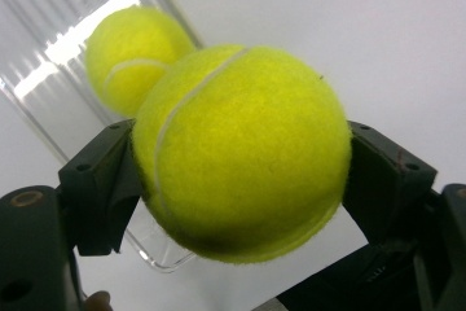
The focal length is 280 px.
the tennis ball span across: 6.7 cm
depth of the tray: 21.2 cm
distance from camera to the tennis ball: 7.6 cm
